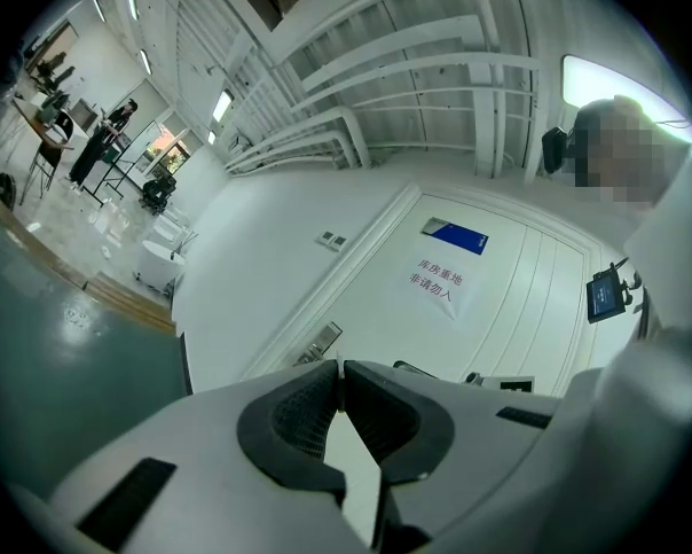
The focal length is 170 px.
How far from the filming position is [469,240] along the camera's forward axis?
674 millimetres

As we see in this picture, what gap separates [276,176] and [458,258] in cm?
262.0

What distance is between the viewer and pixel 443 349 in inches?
20.48

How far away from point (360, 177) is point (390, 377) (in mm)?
1472

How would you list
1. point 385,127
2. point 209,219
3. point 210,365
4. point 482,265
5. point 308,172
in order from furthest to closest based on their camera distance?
point 209,219 → point 308,172 → point 385,127 → point 210,365 → point 482,265

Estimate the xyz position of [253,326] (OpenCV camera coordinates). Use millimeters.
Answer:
(-532, 287, 905)

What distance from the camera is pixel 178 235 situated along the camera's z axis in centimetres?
238.1

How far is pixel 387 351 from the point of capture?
0.590 meters

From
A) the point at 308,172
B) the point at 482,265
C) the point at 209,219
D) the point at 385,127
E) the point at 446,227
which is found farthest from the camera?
the point at 209,219

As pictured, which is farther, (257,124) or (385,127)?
(257,124)

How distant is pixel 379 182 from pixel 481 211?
27.19 inches

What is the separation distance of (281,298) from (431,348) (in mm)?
770

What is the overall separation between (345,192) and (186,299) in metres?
2.072

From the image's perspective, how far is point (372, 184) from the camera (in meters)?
1.158

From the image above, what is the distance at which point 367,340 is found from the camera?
2.102 ft

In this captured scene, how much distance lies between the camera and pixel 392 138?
125.7 centimetres

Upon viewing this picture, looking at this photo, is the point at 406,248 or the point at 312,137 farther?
the point at 312,137

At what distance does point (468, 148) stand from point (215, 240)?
2813mm

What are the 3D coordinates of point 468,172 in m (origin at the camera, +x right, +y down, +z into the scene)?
(0.771, -0.654, 0.875)

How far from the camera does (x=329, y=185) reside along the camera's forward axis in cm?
139.6

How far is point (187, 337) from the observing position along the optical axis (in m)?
1.167

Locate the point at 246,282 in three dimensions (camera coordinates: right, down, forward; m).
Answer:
(-0.721, 0.041, 1.152)

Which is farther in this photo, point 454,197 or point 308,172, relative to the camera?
point 308,172
